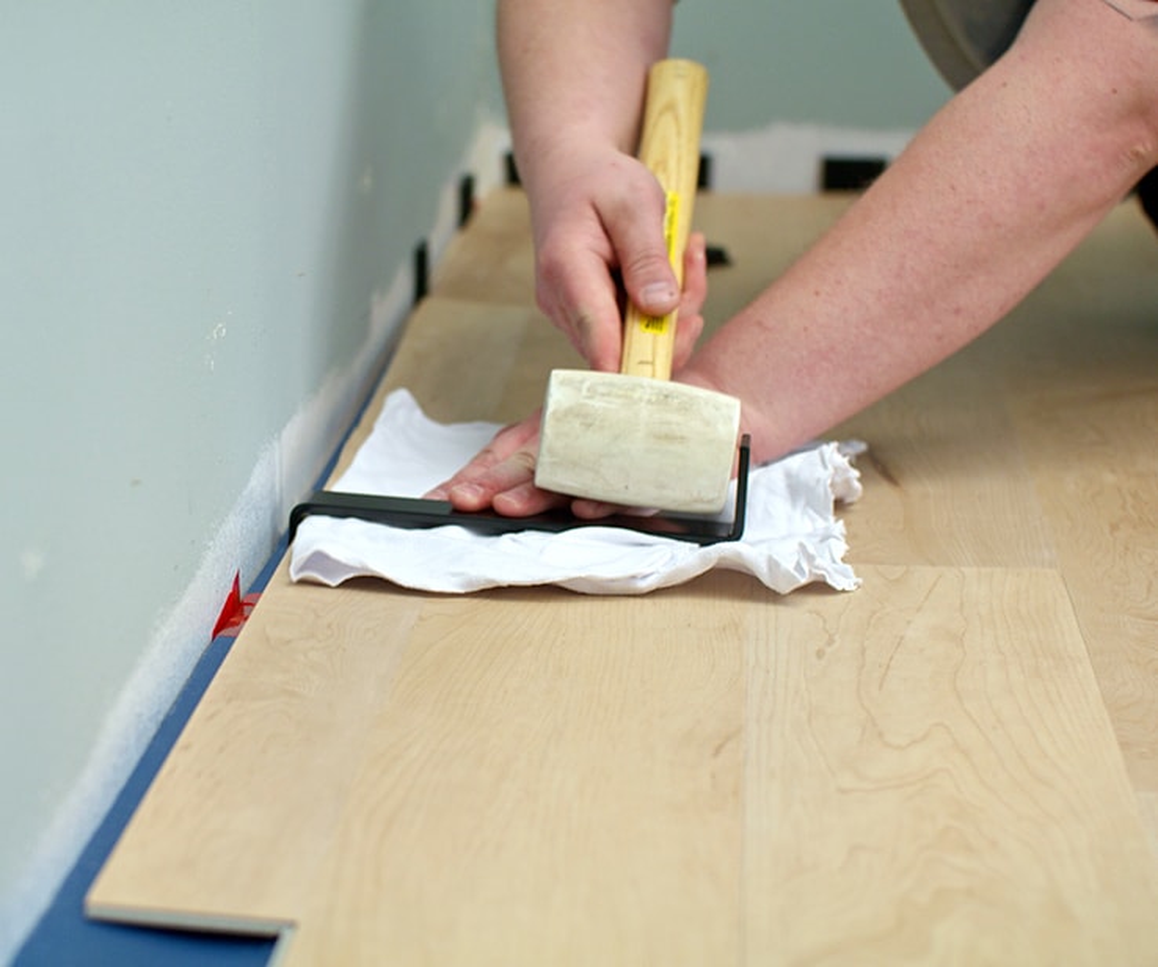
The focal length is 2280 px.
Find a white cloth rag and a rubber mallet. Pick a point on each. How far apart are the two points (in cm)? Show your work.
White cloth rag: at (573, 554), depth ~ 138.2 cm
Rubber mallet: at (642, 399), depth ~ 139.0 cm
Offset in the image plane ~ 10.4 cm
Depth offset = 139.0 - 138.2 = 0.8 cm
Total distance = sqrt(offset in the image plane**2 + depth offset**2) = sqrt(10.4**2 + 0.8**2) = 10.4 cm
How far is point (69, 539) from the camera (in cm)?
117.9
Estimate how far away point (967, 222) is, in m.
1.474
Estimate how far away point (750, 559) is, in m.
1.372
